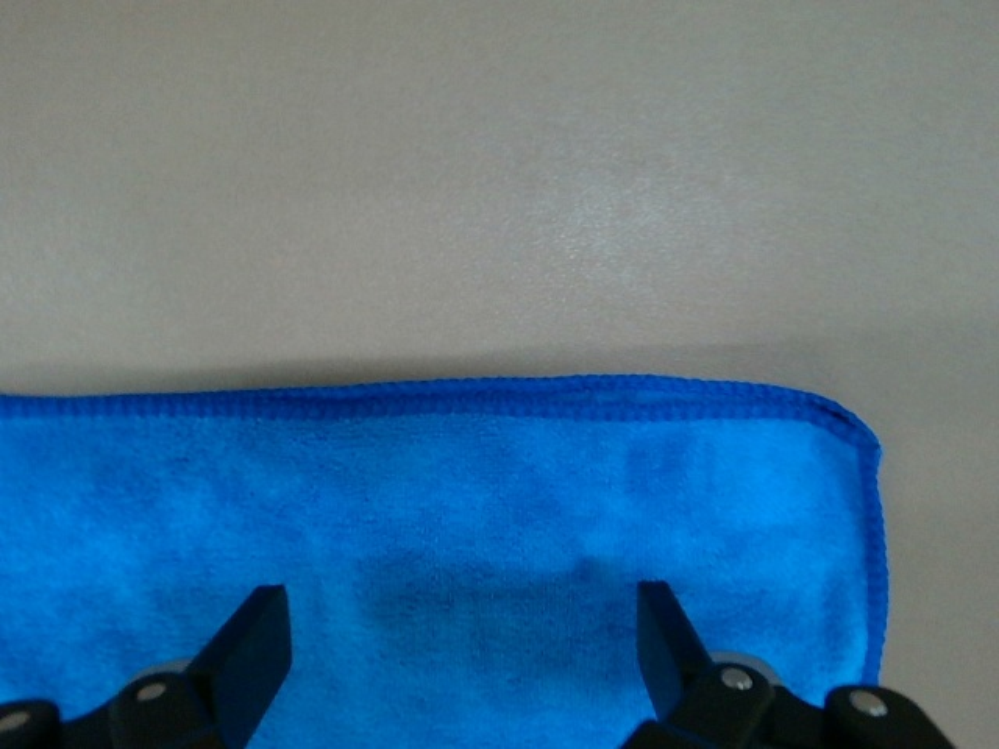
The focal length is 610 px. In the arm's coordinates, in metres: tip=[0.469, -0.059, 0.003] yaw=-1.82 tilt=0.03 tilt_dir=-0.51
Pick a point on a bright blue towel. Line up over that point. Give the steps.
Bright blue towel: at (459, 531)
Spot straight below the gripper: (464, 590)
Gap right in the picture ≈ -0.001 m
Gap up in the picture ≈ 0.016 m
Picture right, in the arm's axes = (cos(yaw), sin(yaw)) = (cos(-1.82), sin(-1.82)) = (-0.247, -0.969)
Picture up, in the arm's axes = (-sin(yaw), cos(yaw)) = (0.969, -0.247)
Move = gap right × picture right + gap up × picture up = -0.001 × (-0.247, -0.969) + 0.016 × (0.969, -0.247) = (0.016, -0.003) m
Goal = tip + move = (0.469, -0.059) + (0.016, -0.003) = (0.485, -0.062) m
Distance to move = √(0.016² + (-0.003)²) = 0.016 m
Already lined up (within 0.02 m)? 0.016 < 0.02, so yes
